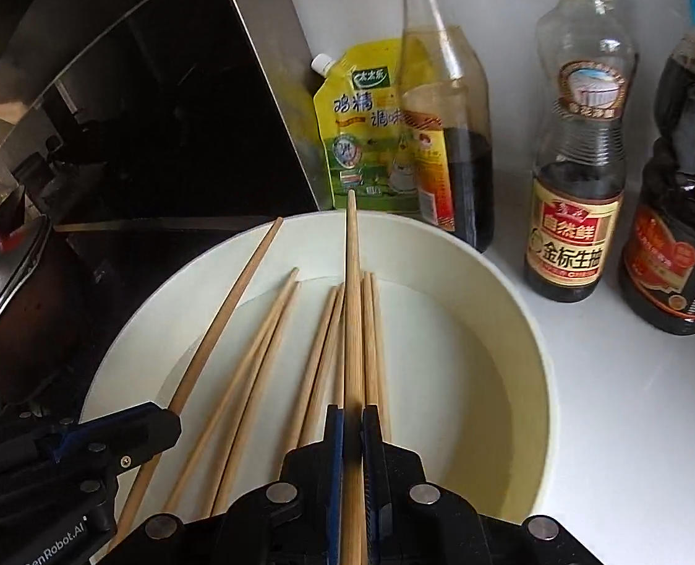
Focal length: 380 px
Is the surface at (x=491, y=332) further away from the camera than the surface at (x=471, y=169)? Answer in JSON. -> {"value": false}
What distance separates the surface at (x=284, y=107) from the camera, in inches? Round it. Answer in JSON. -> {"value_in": 12}
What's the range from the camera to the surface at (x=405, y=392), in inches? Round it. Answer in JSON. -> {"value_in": 9}
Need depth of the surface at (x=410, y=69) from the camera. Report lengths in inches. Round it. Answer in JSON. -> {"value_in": 9}
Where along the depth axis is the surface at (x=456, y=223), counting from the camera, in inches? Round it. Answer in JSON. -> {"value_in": 11}
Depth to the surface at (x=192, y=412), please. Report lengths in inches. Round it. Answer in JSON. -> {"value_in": 10}
